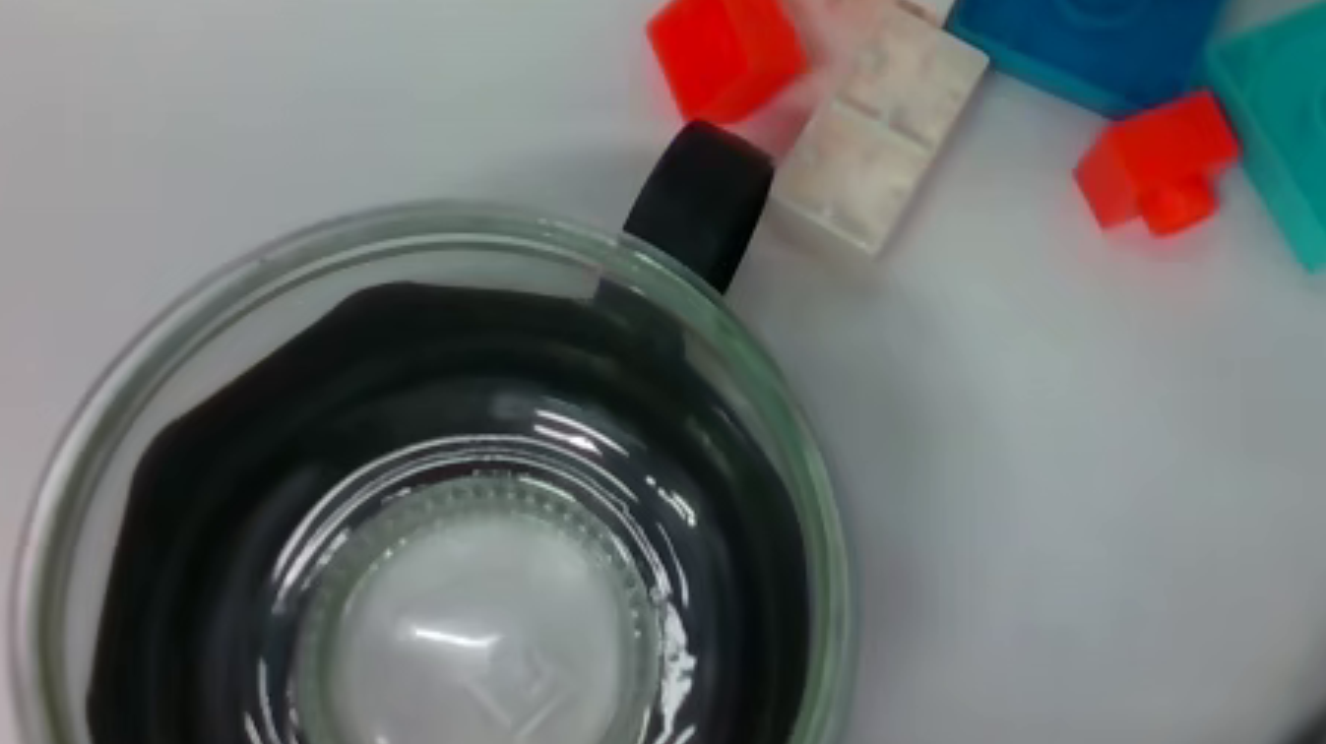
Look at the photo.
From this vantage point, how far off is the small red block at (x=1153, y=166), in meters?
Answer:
0.228
